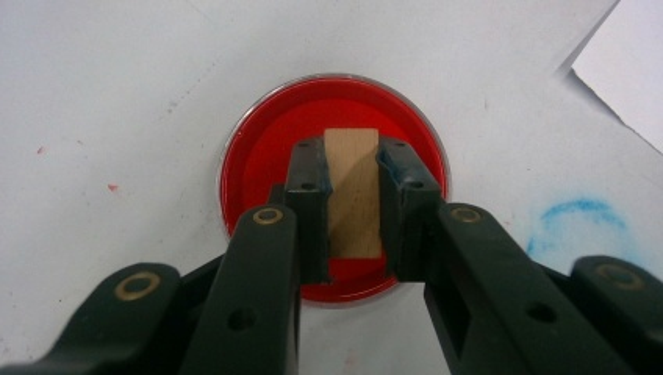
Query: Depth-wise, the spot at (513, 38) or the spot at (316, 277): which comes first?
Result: The nearer one is the spot at (316, 277).
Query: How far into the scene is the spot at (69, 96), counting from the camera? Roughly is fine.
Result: The spot at (69, 96) sits about 13 cm away.
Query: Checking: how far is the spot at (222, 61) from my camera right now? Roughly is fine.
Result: The spot at (222, 61) sits about 13 cm away.
